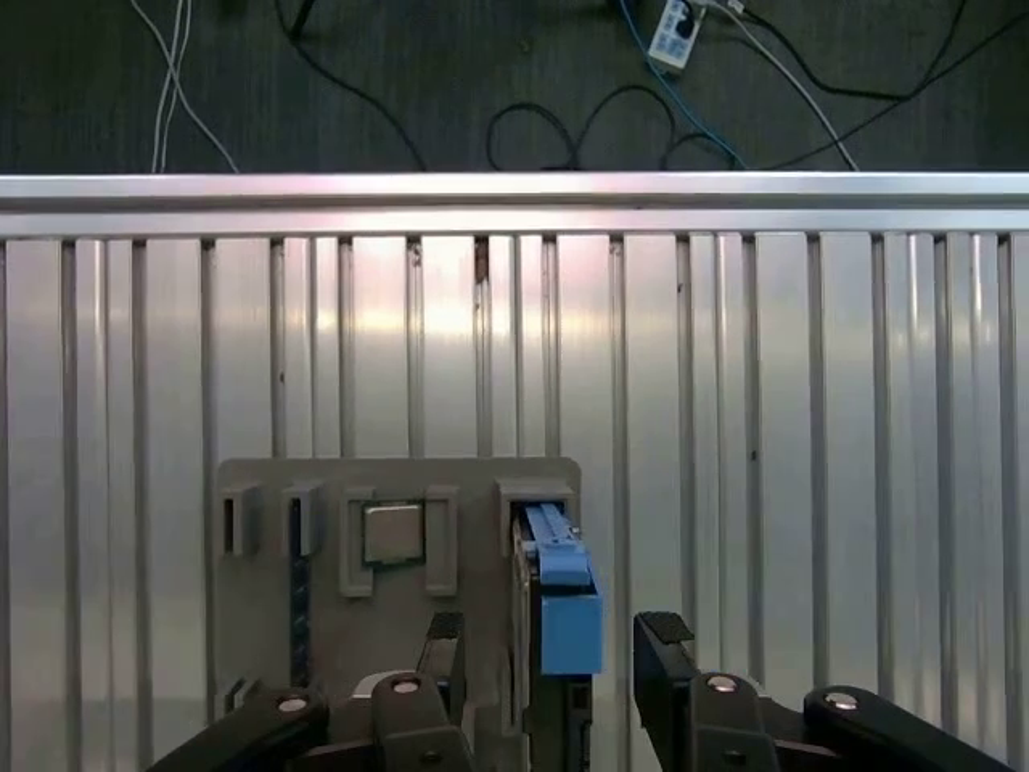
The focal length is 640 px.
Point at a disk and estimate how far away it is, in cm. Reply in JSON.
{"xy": [555, 599], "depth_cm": 21.5}
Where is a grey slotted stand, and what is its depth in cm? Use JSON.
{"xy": [322, 488], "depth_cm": 36.0}
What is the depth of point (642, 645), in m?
0.140
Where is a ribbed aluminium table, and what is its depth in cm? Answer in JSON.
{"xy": [772, 402], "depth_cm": 38.1}
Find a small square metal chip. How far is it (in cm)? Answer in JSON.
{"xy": [393, 534], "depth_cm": 35.5}
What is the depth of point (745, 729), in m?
0.097
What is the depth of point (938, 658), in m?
0.382
